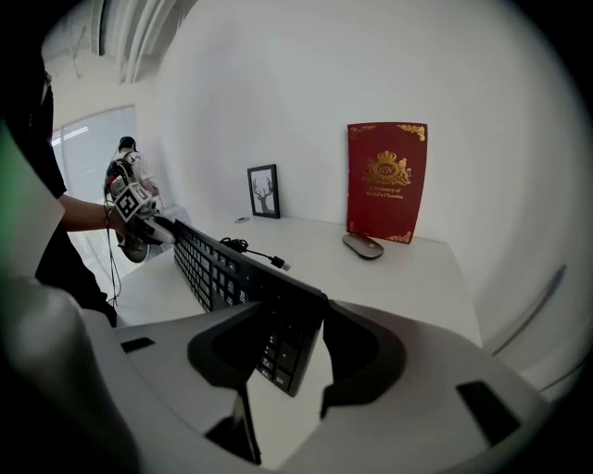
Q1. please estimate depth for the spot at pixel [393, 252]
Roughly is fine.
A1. ~28cm

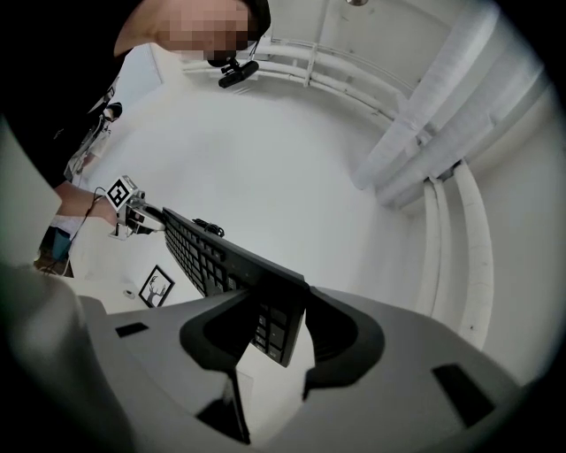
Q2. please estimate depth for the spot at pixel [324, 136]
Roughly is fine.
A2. ~97cm

